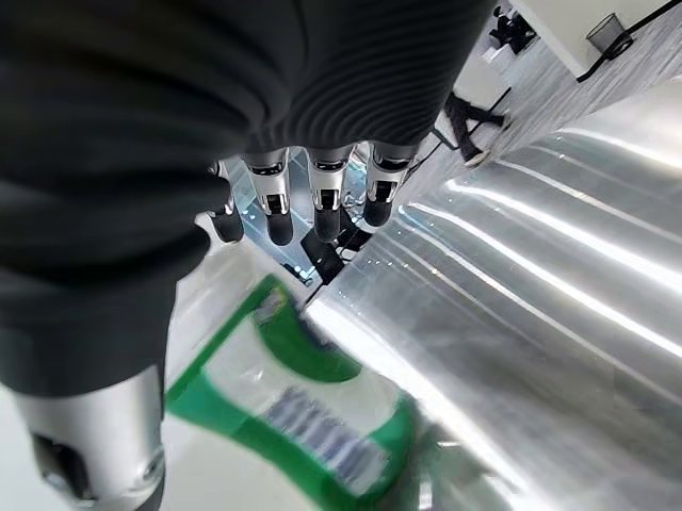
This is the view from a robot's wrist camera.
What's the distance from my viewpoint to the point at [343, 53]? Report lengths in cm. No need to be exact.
6
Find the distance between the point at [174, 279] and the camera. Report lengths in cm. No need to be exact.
5
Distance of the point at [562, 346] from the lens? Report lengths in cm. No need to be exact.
15
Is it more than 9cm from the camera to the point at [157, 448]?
no
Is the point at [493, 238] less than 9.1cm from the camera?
no
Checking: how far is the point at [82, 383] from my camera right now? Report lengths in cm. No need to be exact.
5
